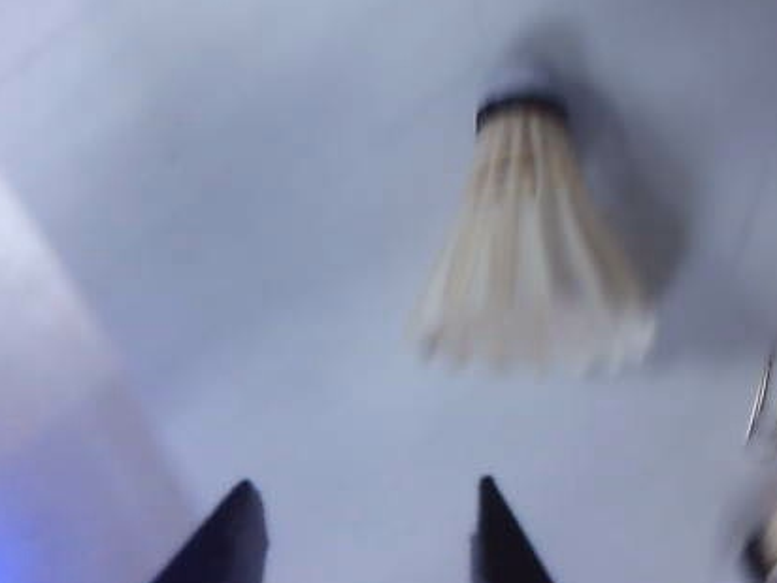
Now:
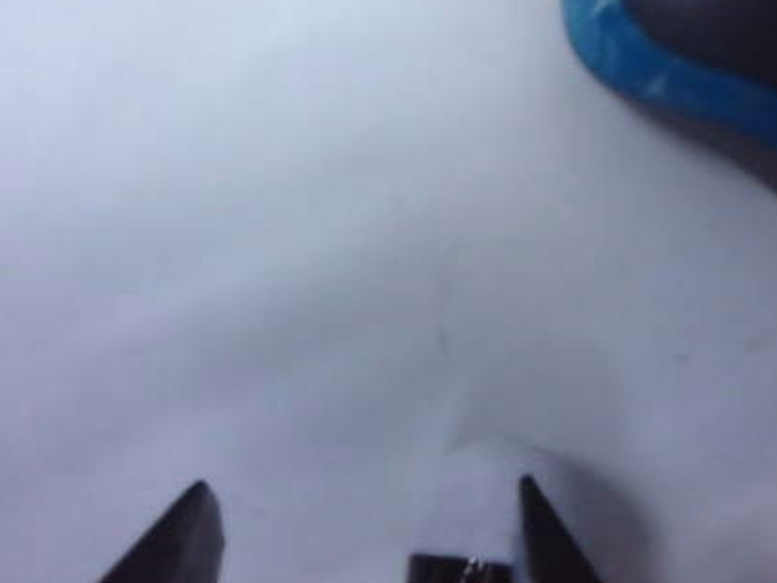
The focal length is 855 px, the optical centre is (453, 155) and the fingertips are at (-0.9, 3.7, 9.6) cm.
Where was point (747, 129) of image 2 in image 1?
out of view
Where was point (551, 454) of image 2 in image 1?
[546, 54]
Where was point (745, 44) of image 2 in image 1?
out of view
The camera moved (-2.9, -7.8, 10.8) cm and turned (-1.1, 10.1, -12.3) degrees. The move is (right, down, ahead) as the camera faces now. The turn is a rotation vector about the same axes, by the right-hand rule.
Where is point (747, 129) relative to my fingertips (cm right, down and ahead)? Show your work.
Match in image 1: out of view, so can't triangulate
Depth by eye ≈ 13.2 cm
Right of the camera = (x − centre x) × depth / focal length = (747 − 453) × 13.2 / 855 = 4.5 cm
Down from the camera = (y − centre y) × depth / focal length = (129 − 155) × 13.2 / 855 = -0.4 cm
Offset = (right, down, depth) − fingertips = (4.5, -0.4, 13.2) − (-0.9, 3.7, 9.6) = (5.4, -4.1, 3.6) cm
Is that point where the fingertips would close? no
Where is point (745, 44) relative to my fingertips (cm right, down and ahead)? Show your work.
Match in image 1: out of view, so can't triangulate
Depth by eye ≈ 12.7 cm
Right of the camera = (x − centre x) × depth / focal length = (745 − 453) × 12.7 / 855 = 4.3 cm
Down from the camera = (y − centre y) × depth / focal length = (44 − 155) × 12.7 / 855 = -1.6 cm
Offset = (right, down, depth) − fingertips = (4.3, -1.6, 12.7) − (-0.9, 3.7, 9.6) = (5.2, -5.3, 3.1) cm
Is that point where the fingertips would close? no
